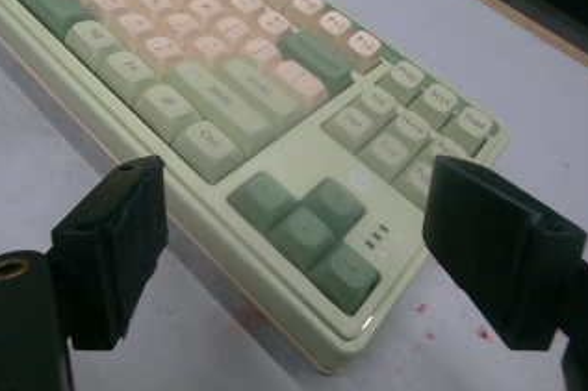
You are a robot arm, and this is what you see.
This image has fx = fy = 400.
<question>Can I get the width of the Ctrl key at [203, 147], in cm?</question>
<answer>2.1 cm or so.</answer>
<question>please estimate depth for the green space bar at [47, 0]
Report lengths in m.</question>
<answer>I'd say 0.174 m.</answer>
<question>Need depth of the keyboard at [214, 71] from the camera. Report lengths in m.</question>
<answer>I'd say 0.177 m.</answer>
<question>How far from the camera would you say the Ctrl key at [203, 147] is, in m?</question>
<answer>Roughly 0.147 m.</answer>
